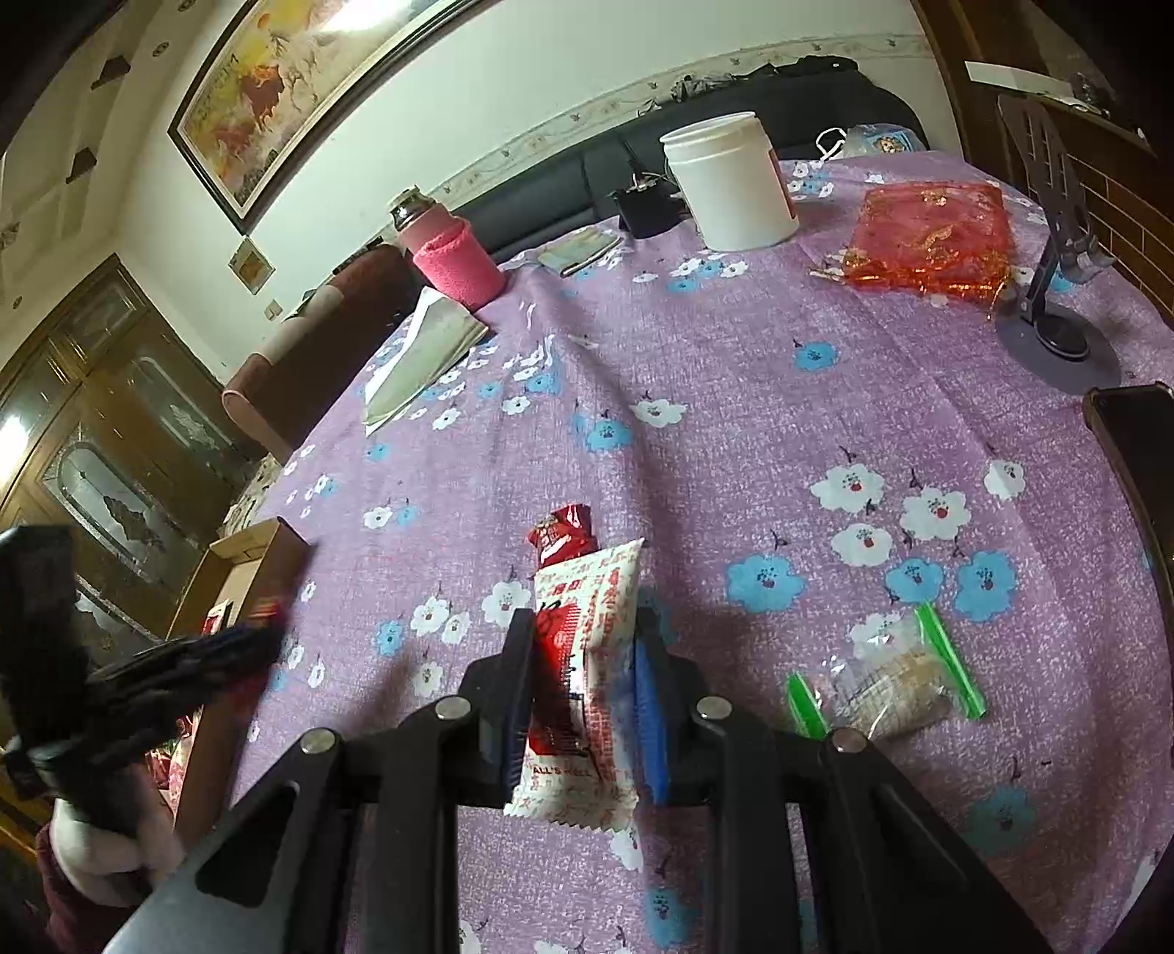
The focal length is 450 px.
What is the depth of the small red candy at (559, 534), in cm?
19.7
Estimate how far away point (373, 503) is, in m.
0.319
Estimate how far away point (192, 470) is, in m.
2.305
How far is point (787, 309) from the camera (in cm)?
22.0
